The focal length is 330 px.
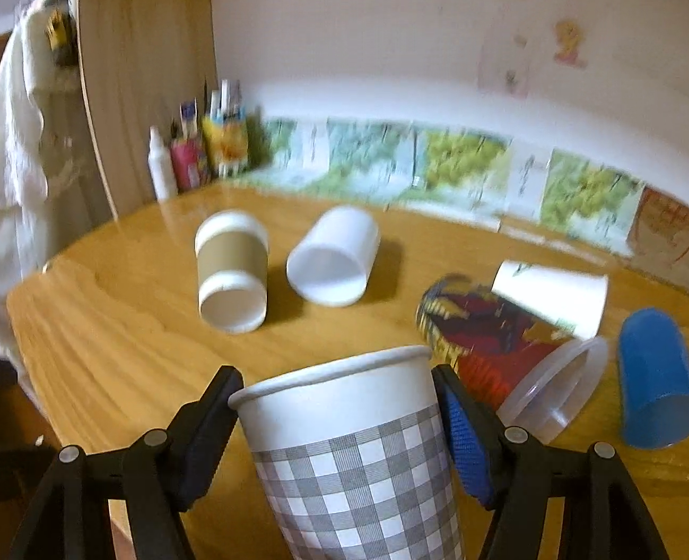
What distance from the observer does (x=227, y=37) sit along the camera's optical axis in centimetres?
48.7

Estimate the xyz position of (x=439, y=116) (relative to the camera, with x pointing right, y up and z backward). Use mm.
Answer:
(138, 235, -419)

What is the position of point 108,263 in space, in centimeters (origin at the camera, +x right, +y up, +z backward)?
(-30.8, 2.2, -34.9)

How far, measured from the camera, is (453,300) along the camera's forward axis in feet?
0.617

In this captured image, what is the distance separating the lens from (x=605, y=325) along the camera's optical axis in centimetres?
23.3

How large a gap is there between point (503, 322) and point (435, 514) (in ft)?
0.348

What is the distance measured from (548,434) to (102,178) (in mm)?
658

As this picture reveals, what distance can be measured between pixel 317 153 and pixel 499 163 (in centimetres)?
31.0

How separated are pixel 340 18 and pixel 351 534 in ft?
1.876

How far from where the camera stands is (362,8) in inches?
14.46

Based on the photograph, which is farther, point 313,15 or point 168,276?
point 313,15

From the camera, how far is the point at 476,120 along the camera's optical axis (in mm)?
395

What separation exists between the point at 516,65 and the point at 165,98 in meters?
0.576

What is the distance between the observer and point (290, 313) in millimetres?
266

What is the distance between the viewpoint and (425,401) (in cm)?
8.2

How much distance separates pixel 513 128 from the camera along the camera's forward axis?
374 millimetres

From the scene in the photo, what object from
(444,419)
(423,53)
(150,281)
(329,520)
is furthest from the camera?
(423,53)

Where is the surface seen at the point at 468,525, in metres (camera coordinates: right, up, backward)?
(0.065, -0.127, -0.126)

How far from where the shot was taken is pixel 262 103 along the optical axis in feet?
1.792

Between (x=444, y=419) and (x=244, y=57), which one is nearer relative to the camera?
(x=444, y=419)

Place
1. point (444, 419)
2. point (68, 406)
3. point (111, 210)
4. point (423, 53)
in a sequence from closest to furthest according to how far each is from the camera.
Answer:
point (444, 419) → point (68, 406) → point (423, 53) → point (111, 210)

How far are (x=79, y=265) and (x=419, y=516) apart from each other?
19.43 inches

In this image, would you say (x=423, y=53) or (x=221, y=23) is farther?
(x=221, y=23)
